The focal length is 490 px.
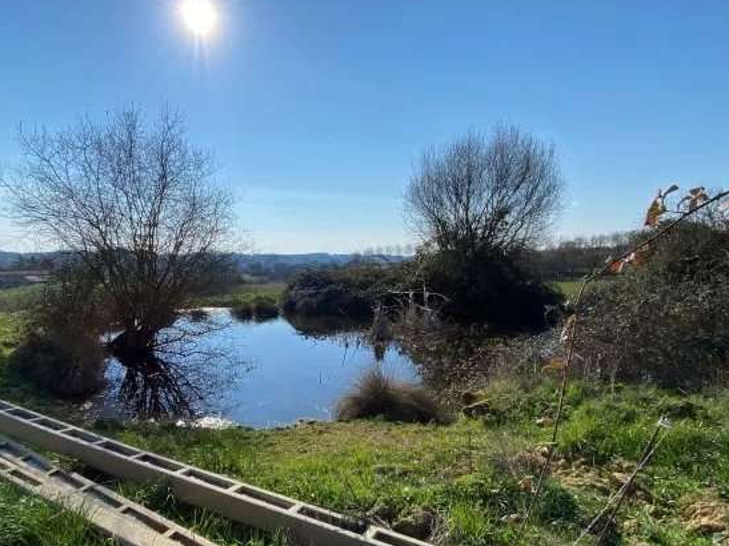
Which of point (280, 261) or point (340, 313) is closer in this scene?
point (340, 313)

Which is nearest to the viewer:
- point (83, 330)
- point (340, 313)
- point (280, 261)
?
point (83, 330)

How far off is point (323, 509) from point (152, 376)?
902 centimetres

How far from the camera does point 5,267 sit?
1244 centimetres

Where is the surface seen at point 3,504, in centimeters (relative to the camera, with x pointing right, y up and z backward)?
(-221, -141, -269)

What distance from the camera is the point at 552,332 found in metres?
10.9

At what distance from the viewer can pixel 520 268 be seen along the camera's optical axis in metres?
22.2

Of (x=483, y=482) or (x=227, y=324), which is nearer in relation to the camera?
(x=483, y=482)

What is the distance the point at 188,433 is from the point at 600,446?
15.3 feet

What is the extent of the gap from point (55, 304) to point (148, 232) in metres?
3.13

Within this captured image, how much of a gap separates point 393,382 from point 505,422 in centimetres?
219

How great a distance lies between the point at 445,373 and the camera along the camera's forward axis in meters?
11.3

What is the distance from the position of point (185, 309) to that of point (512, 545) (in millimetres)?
12481

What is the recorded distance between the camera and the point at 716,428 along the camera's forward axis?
4835 mm

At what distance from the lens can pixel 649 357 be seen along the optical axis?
7.79 metres

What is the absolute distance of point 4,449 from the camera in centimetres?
390

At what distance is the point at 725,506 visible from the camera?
3.46m

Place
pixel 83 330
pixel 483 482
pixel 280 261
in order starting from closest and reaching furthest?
pixel 483 482 → pixel 83 330 → pixel 280 261

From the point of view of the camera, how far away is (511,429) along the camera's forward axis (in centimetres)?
574

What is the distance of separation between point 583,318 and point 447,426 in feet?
11.1

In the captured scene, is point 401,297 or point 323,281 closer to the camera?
point 401,297

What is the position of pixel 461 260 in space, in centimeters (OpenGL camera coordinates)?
(416, 49, -2184)

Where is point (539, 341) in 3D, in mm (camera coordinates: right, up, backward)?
(3475, -1419, -10143)
